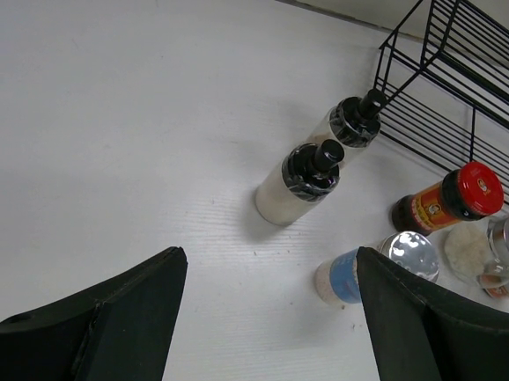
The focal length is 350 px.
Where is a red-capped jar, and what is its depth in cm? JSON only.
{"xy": [468, 195], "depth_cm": 39.0}
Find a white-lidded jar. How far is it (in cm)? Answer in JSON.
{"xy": [409, 250], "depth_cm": 30.9}
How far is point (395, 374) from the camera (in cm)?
9.9
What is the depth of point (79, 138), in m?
0.374
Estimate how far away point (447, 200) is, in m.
0.410
